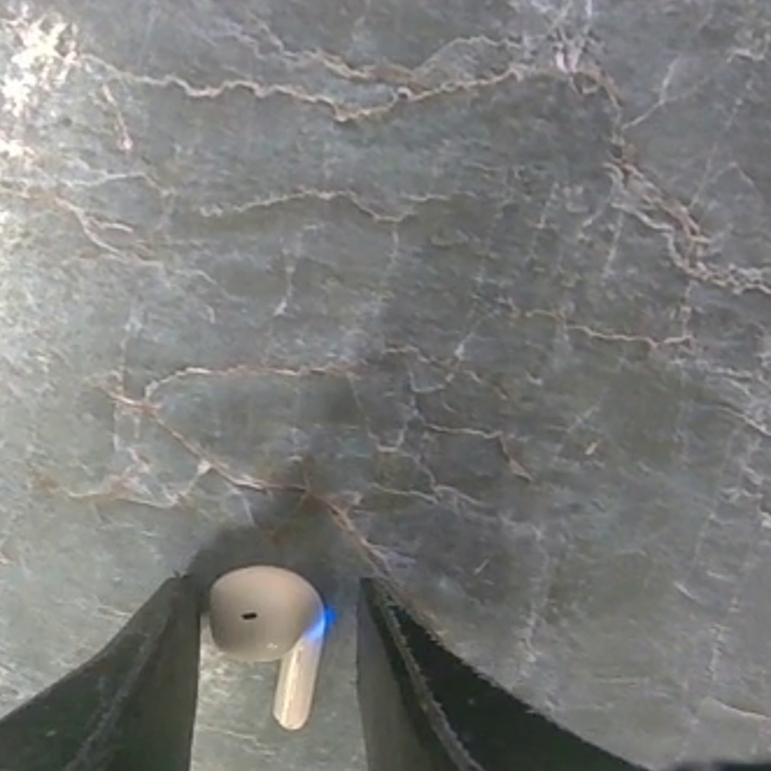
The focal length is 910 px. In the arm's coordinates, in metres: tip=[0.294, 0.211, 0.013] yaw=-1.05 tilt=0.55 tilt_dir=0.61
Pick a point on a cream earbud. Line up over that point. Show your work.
Cream earbud: pixel (264, 609)
Where the gripper would land: (277, 603)
Error right in the picture: about -0.002 m
Error up in the picture: about -0.001 m
Picture right, in the arm's axes = (cos(yaw), sin(yaw)) = (cos(-1.05), sin(-1.05)) = (0.498, -0.867)
Picture up, in the arm's axes = (-sin(yaw), cos(yaw)) = (0.867, 0.498)
Move = error right * picture right + error up * picture up = -0.002 * (0.498, -0.867) + (-0.001) * (0.867, 0.498) = (-0.002, 0.001) m
Goal = tip + move = (0.294, 0.211) + (-0.002, 0.001) = (0.292, 0.212) m
Distance to move = sqrt((-0.002)^2 + 0.001^2) = 0.002 m
Lined up already (within 0.02 m)? 0.002 < 0.02, so yes
